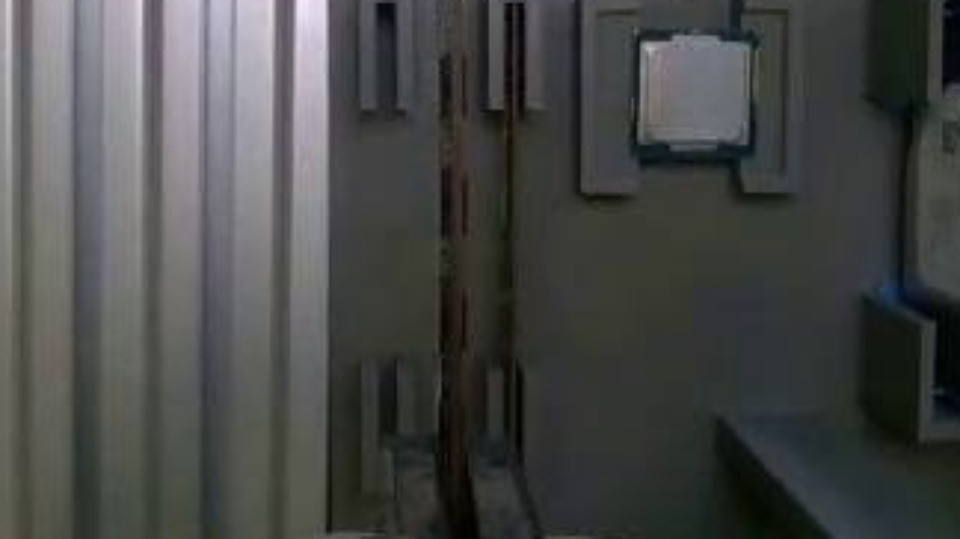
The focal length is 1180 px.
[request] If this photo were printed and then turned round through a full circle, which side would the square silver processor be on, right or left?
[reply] right
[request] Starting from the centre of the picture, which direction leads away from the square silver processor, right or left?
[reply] left
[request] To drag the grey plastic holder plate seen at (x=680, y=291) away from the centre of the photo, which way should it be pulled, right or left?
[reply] right
